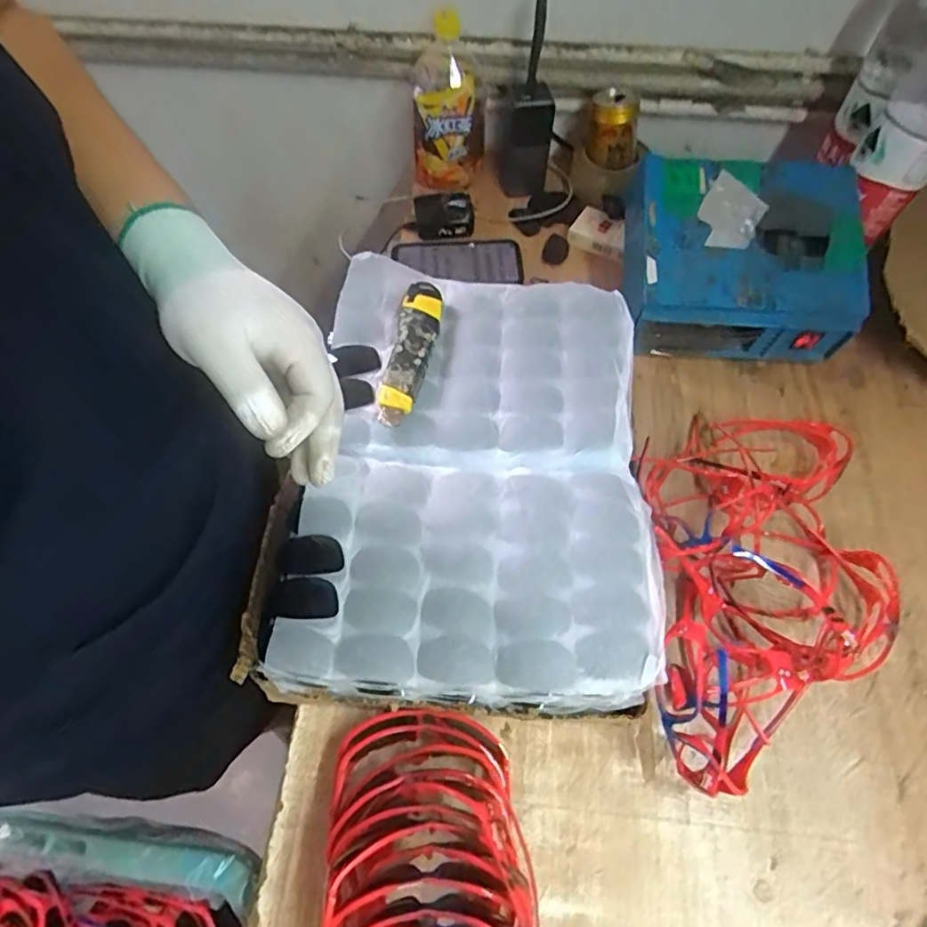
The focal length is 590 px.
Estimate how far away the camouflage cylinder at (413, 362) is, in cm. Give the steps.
Edges: (429, 282), (389, 425)
Actual size ≈ 13.6 cm
Size in the image = √((429 - 389)² + (425 - 282)²) = 148 px
Depth = focal length × actual size / size in the image = 590 × 13.6 / 148 = 54.2 cm
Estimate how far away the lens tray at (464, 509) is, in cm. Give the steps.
Edges: (372, 253), (372, 699)
Actual size ≈ 37.5 cm
Size in the image = 699 - 253 = 446 px
Depth = focal length × actual size / size in the image = 590 × 37.5 / 446 = 49.6 cm
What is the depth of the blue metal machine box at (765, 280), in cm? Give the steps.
Edges: (622, 257), (867, 257)
Actual size ≈ 27.4 cm
Size in the image = 867 - 622 = 245 px
Depth = focal length × actual size / size in the image = 590 × 27.4 / 245 = 66.0 cm
